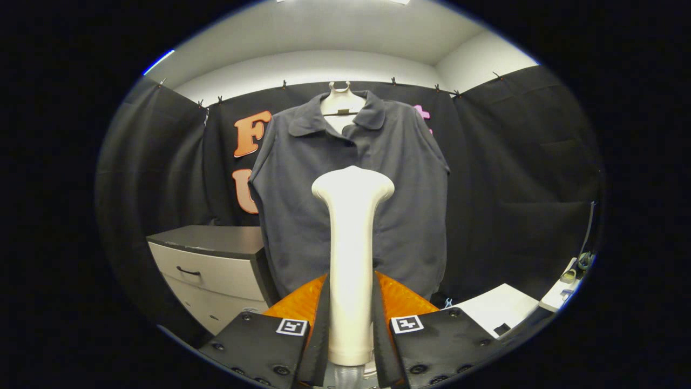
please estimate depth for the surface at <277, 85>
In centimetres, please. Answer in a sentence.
In camera coordinates, the surface at <277, 85> has a depth of 96.4 centimetres.
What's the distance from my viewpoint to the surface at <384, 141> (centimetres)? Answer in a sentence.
From where the picture was taken, the surface at <384, 141> is about 37.5 centimetres away.
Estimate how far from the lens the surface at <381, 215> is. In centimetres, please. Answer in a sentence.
The surface at <381, 215> appears at a camera distance of 36.6 centimetres.
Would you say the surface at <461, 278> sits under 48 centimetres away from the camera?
No
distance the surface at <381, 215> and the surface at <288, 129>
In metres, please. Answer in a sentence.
From the surface at <381, 215> to the surface at <288, 129> it is 0.309 metres.
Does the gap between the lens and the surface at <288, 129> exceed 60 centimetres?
No
